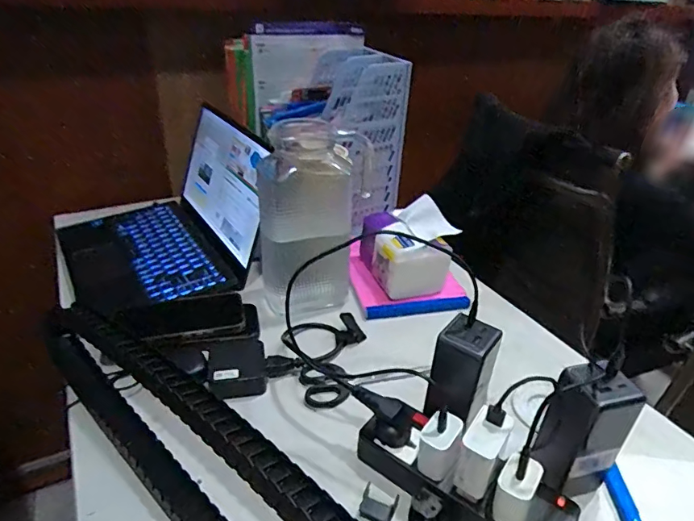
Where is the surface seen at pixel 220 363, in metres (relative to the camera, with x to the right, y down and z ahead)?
(-0.151, 0.123, 0.570)

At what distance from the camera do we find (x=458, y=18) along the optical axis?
1192 mm

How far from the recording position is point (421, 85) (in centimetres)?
125.0

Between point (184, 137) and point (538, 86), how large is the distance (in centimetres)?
102.1

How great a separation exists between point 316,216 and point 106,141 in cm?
39.8

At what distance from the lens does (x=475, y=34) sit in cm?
124.2

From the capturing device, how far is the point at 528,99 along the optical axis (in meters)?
1.422

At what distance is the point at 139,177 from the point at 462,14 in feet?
2.854

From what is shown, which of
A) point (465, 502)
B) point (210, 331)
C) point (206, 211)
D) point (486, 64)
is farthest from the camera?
point (486, 64)

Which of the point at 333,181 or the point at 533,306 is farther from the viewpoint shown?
the point at 533,306

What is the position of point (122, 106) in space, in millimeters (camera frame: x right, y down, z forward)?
(-391, -268, 832)

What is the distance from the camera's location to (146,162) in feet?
3.341

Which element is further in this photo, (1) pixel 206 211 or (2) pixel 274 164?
(1) pixel 206 211

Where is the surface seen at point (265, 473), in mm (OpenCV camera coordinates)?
(-62, 162, 364)

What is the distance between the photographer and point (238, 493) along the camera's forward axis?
0.457 metres

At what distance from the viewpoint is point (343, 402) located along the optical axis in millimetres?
555

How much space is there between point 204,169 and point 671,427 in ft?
2.615

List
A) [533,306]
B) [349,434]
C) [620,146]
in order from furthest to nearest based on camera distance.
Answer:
[533,306], [620,146], [349,434]

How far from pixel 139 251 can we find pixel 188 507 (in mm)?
486

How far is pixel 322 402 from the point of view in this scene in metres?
0.552

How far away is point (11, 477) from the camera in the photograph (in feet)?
3.759

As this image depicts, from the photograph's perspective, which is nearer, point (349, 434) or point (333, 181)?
point (349, 434)

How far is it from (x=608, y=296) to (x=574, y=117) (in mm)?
383
